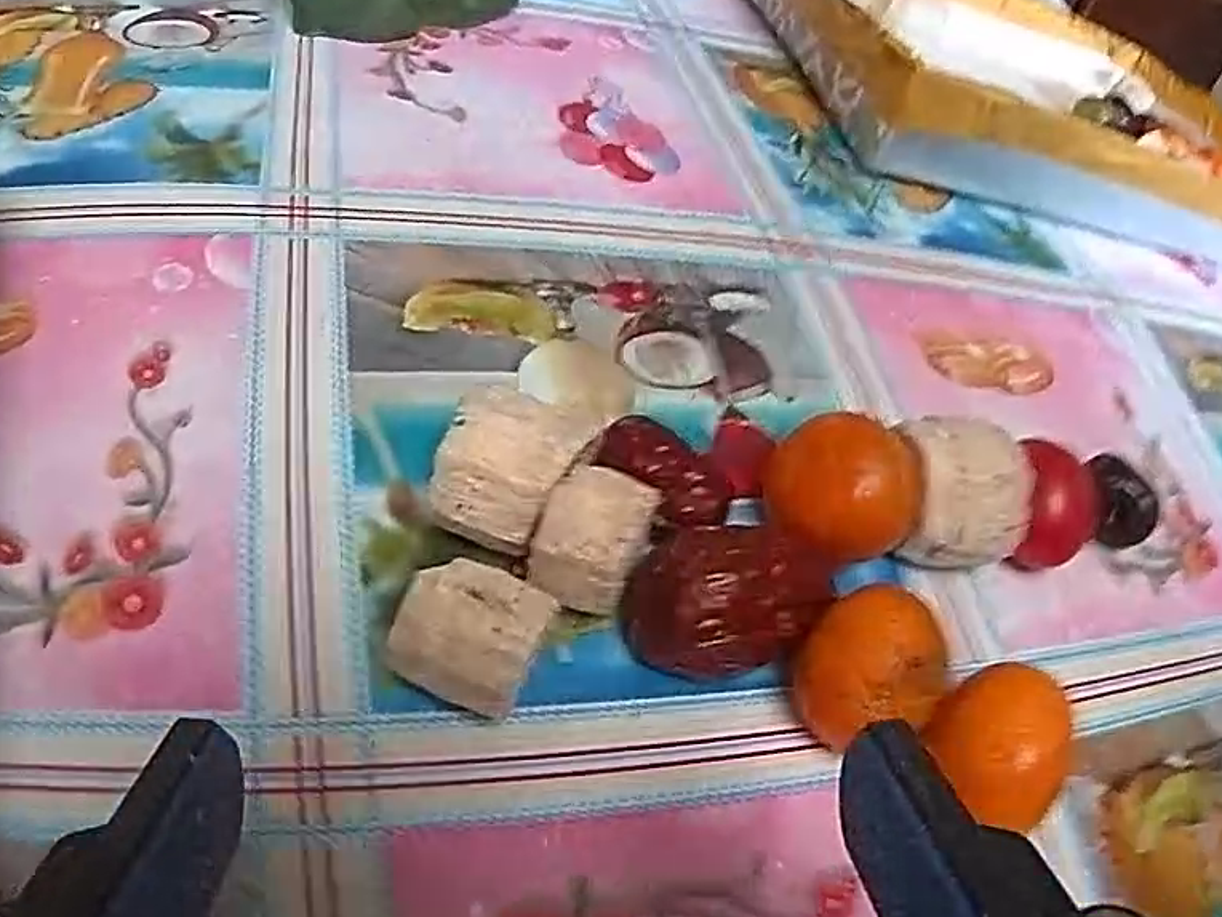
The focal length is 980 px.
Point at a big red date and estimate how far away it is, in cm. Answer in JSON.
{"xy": [725, 600], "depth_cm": 17.6}
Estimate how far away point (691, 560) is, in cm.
17.8
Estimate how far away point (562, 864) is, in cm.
15.8
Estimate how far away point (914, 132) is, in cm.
31.4
